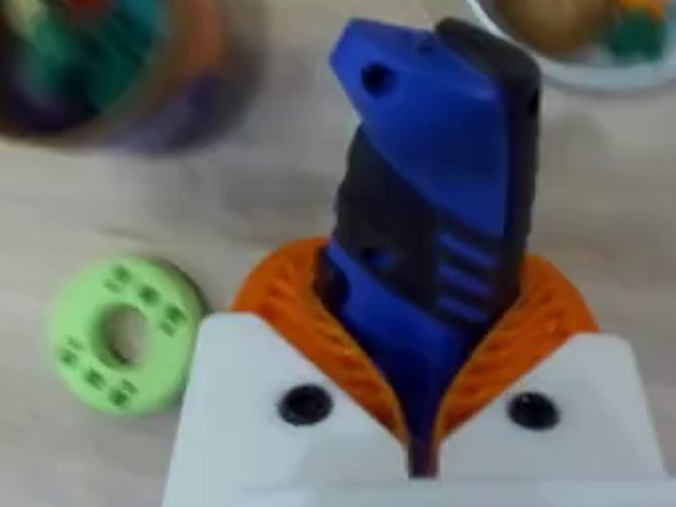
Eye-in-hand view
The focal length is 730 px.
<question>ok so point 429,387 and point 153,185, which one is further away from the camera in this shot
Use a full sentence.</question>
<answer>Comparing point 153,185 and point 429,387, the more distant object is point 153,185.</answer>
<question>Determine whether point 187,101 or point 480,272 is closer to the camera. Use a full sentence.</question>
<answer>Looking at point 187,101 and point 480,272, what sits nearer the lens is point 480,272.</answer>
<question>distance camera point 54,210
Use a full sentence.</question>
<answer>Point 54,210 is at a depth of 46.1 cm.</answer>
